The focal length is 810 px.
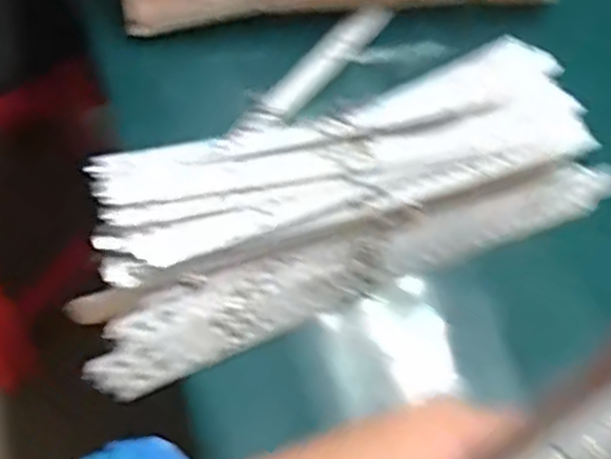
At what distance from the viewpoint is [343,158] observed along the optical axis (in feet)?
1.515

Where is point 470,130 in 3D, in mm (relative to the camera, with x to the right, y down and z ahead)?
(101, -61, 494)

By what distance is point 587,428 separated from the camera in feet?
0.691

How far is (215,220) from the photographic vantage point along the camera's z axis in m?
0.434

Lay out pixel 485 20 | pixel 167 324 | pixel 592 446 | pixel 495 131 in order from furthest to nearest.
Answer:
pixel 485 20, pixel 495 131, pixel 167 324, pixel 592 446

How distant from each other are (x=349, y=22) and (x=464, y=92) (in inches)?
4.02

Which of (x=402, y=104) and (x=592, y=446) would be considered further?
(x=402, y=104)

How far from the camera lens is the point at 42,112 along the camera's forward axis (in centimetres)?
100.6

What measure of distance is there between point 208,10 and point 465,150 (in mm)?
200

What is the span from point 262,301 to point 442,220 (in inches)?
4.45

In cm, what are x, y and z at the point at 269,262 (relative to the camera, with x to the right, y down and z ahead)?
(-1.9, 1.7, 43.2)

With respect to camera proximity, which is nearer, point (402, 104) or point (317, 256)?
point (317, 256)

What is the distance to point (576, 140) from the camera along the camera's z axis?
49.8 cm

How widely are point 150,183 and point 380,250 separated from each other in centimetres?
12.8

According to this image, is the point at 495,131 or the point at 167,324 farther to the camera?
the point at 495,131

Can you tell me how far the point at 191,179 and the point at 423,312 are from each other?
0.148 metres

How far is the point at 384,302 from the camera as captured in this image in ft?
1.480

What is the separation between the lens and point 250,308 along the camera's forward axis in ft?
1.411

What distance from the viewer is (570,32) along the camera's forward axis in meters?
0.669

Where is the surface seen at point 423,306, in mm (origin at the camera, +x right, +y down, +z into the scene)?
(66, 43, 458)

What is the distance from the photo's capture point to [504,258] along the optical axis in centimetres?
46.8

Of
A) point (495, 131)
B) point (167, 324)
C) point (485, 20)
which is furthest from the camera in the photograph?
point (485, 20)

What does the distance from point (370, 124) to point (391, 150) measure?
0.021m
